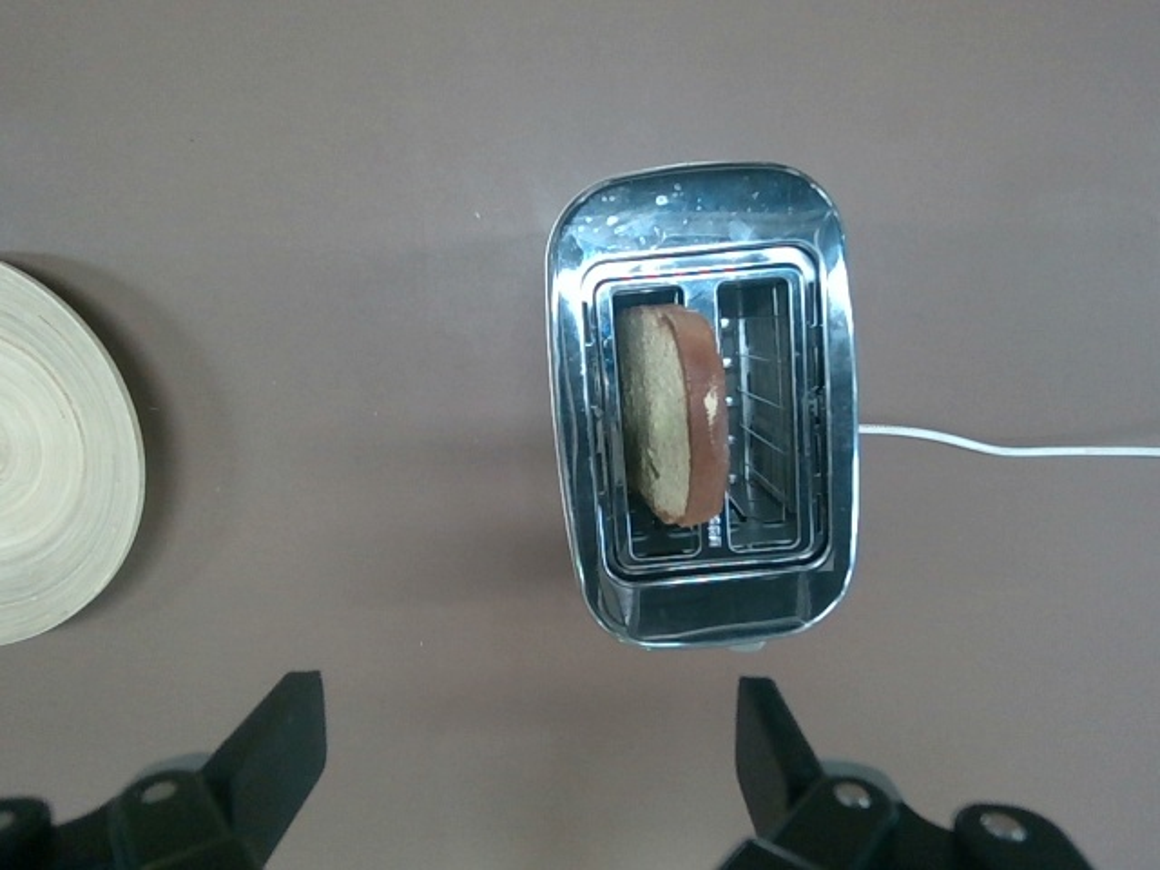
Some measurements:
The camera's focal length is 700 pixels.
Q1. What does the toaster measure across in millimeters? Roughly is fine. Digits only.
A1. 156

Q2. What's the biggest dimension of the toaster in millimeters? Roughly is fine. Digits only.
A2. 248

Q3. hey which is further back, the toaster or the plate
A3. plate

